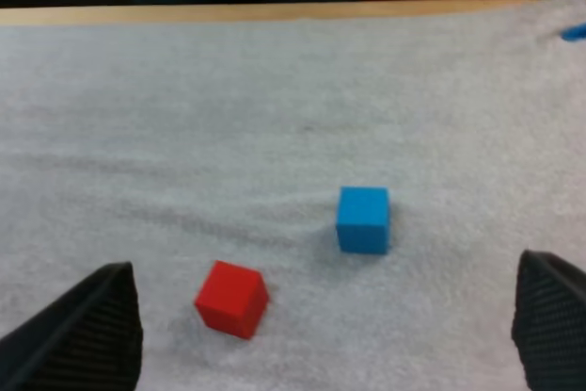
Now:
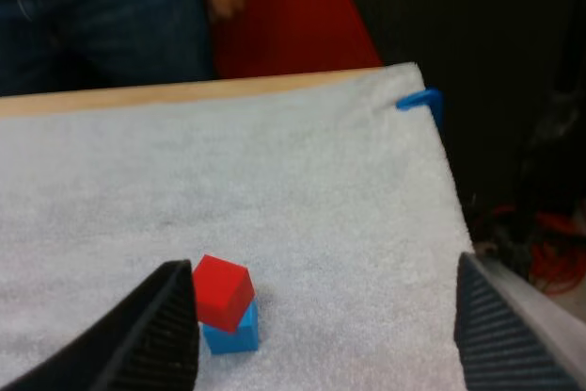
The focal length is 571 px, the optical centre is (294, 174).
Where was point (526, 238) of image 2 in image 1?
out of view
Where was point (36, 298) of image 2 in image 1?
[182, 180]
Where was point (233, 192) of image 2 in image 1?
[375, 107]
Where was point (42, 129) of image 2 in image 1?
[198, 34]
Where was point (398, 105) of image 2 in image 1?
[564, 36]
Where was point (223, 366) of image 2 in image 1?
[351, 264]
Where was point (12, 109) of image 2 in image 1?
[172, 15]
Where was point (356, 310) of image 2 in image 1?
[495, 232]
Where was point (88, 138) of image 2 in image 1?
[239, 46]
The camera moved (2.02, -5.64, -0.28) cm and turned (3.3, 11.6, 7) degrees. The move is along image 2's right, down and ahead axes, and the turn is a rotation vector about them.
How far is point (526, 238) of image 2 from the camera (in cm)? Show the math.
In image 1: out of view, so can't triangulate
Depth: about 98.8 cm
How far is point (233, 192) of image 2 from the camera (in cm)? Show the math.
In image 1: (375, 107)
Lens distortion: small
Without the rotation = (375, 107) rotated by (-3.3, -11.6, -7) degrees = (252, 138)
Disparity in y = 138 - 192 = -54 px
Pixels from centre = 138 - 174 = -36 px
Depth = (focal length * move down - pixels from centre * move ahead) / disparity = (571 * (-5.64) - (-36) * (-0.28)) / (-54) = (-3220.44 - 10.08) / (-54) = -3230.52 / (-54) = 59.8 cm
